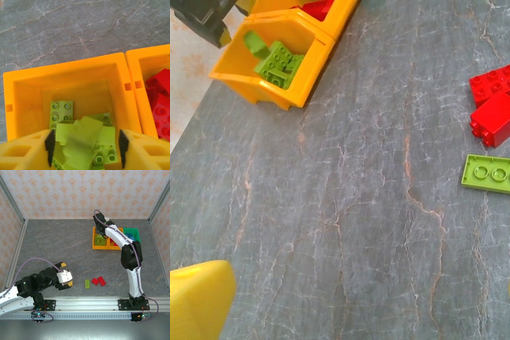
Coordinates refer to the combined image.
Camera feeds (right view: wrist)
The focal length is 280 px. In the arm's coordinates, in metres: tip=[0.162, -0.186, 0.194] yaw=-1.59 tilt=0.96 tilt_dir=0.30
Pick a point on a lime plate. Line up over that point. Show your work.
Lime plate: at (500, 174)
Going straight down, the gripper lands at: (460, 289)
Error right in the picture ≈ 0.052 m
Error up in the picture ≈ 0.100 m
Picture right, in the arm's axes = (cos(yaw), sin(yaw)) = (cos(-1.59), sin(-1.59)) = (-0.019, -1.000)
Picture up, in the arm's axes = (-sin(yaw), cos(yaw)) = (1.000, -0.019)
Move = error right × picture right + error up × picture up = 0.052 × (-0.019, -1.000) + 0.100 × (1.000, -0.019) = (0.099, -0.054) m
New position = tip + move = (0.162, -0.186) + (0.099, -0.054) = (0.261, -0.240) m
Length of the move = √(0.099² + (-0.054)²) = 0.113 m
Lined up before the move (within 0.02 m)? 0.113 ≥ 0.02, so no
